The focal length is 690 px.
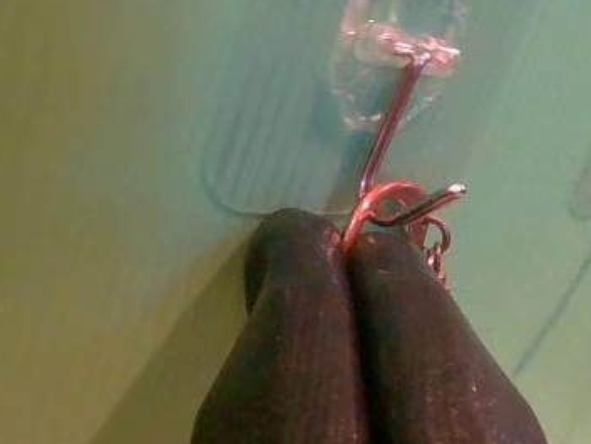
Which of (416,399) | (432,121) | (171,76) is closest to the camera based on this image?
(416,399)

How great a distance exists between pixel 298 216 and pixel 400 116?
24mm

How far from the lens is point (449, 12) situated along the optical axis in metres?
0.10

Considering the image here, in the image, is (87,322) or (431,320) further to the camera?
(87,322)

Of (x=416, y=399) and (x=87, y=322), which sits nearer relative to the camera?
(x=416, y=399)

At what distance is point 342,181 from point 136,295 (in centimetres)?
3.6

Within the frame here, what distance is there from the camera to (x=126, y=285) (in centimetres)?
9.7

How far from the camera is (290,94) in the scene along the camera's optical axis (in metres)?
0.10

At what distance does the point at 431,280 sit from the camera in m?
0.09

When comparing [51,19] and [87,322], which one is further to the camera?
[87,322]

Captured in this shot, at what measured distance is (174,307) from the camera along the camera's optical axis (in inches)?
4.07

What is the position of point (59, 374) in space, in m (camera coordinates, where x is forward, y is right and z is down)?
(0.099, -0.034, 0.022)

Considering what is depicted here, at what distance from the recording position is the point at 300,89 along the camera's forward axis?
9.7 cm

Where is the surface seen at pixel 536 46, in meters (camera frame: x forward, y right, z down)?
(0.121, 0.043, -0.032)

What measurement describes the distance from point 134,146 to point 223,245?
0.90 inches

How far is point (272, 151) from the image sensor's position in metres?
0.10

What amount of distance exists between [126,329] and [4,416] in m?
0.02

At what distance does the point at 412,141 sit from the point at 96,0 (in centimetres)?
5.9

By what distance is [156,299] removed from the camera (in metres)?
0.10

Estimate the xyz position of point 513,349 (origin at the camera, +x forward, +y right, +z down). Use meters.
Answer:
(0.176, 0.055, 0.032)

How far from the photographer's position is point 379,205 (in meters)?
0.12

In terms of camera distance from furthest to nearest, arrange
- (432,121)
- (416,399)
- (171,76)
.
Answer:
(432,121) → (171,76) → (416,399)
